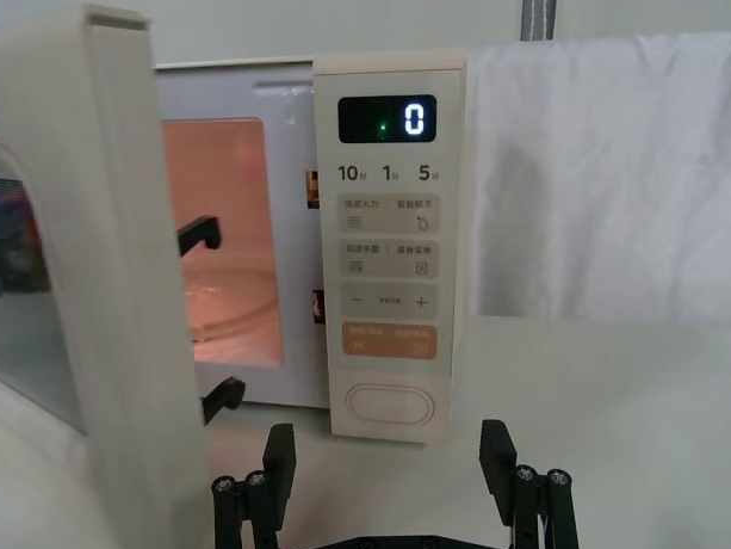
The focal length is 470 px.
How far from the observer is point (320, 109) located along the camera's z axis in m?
0.26

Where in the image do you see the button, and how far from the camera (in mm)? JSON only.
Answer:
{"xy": [390, 405], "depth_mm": 306}

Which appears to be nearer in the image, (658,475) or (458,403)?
(658,475)

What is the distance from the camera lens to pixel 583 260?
1.952ft

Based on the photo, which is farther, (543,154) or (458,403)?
(543,154)

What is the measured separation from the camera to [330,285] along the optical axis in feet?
0.94

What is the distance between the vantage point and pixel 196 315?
0.43 metres

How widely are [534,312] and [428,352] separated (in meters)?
0.38

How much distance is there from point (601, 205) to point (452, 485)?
1.400ft

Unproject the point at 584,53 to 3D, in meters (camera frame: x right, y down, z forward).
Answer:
(0.256, -0.258, 0.547)

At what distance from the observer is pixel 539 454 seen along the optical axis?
318mm

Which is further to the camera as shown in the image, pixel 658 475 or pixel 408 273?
pixel 658 475

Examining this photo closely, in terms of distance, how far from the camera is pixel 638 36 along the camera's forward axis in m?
0.54

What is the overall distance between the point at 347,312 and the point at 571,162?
0.41m

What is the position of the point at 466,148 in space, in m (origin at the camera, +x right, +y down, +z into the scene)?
(0.057, -0.071, 0.267)

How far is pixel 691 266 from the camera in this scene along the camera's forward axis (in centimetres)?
57.4

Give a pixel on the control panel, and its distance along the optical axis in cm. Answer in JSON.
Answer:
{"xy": [388, 247], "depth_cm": 27.2}

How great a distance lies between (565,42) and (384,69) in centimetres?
41.5

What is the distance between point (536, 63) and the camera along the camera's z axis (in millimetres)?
559

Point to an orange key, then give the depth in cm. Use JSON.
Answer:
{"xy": [390, 343], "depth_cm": 29.1}
